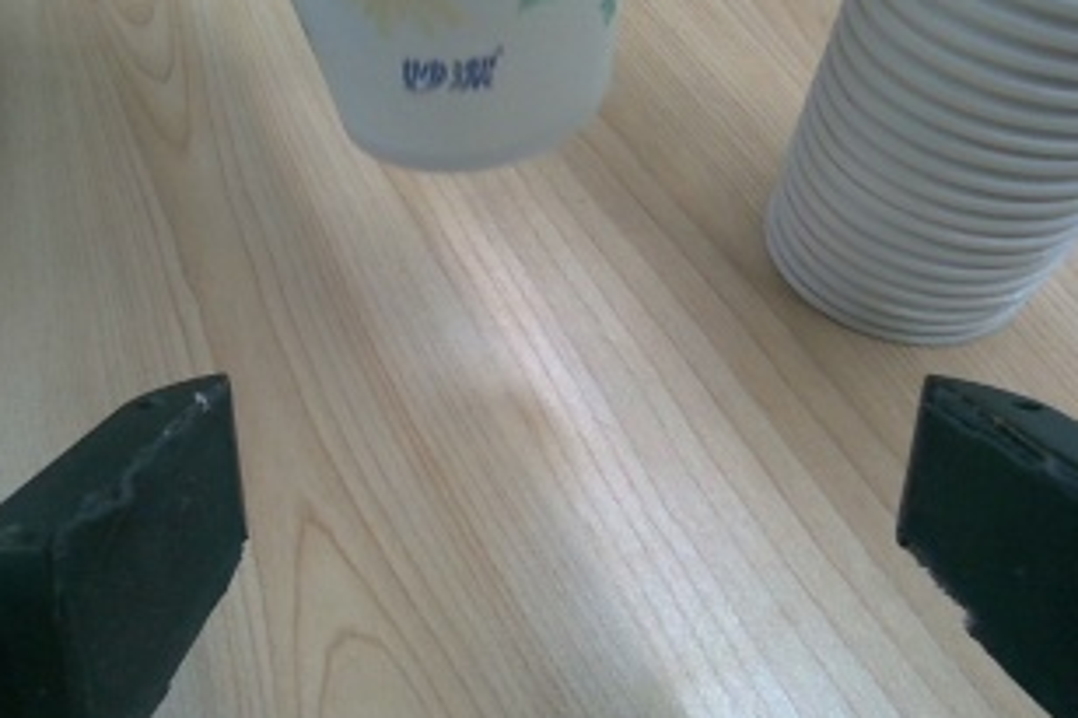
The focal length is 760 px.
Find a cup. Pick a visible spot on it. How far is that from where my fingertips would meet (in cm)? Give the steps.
Where the fingertips would meet: pixel (562, 408), depth ≈ 11.2 cm
Cup: pixel (460, 29), depth ≈ 11.1 cm
Forward = object depth − fingertip depth = 11.1 − 11.2 = -0.1 cm
Right of the fingertips ≈ -1.5 cm
Down from the fingertips ≈ -5.5 cm
Total distance = √(forward² + right² + down²) = √((-0.1)² + (-1.5)² + (-5.5)²) = 5.7 cm
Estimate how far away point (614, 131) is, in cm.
24.9
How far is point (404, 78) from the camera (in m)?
0.119
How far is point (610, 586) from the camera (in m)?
0.164
